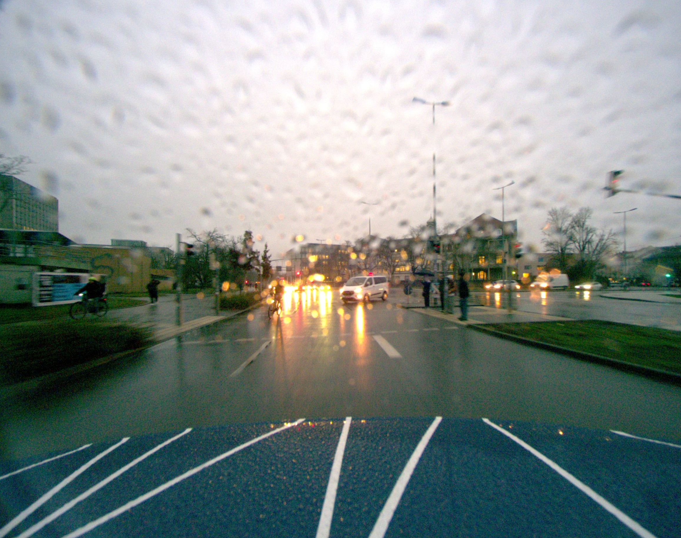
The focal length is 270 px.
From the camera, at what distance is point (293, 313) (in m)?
15.0

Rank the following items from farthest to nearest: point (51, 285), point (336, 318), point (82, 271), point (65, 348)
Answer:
point (82, 271)
point (51, 285)
point (336, 318)
point (65, 348)

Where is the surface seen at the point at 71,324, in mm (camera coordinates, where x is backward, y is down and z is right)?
(-6103, 1249, -5978)

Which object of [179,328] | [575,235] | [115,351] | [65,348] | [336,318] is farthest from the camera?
[575,235]

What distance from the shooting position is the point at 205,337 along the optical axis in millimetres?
8767

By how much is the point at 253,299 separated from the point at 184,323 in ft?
26.8

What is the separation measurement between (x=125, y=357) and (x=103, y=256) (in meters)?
37.1

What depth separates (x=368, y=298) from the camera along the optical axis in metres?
19.4

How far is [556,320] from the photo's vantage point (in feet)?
32.0

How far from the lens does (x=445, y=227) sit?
74543mm

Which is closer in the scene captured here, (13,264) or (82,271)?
(13,264)

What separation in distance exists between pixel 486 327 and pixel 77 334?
10574 millimetres

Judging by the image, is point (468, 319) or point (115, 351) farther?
point (468, 319)

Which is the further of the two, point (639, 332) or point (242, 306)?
point (242, 306)

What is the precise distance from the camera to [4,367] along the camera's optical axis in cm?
424

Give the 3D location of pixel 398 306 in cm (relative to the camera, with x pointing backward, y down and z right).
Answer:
(-1570, 228, 349)

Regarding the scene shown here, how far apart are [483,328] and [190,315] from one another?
13546 millimetres

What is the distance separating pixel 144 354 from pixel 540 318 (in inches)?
527

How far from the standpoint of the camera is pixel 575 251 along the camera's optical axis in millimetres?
64078

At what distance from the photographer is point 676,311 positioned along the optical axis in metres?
11.2

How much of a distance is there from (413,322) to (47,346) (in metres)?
9.74

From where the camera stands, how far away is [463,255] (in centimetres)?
7149

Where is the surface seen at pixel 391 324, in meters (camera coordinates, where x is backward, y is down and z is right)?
(-9.91, 2.13, 1.96)
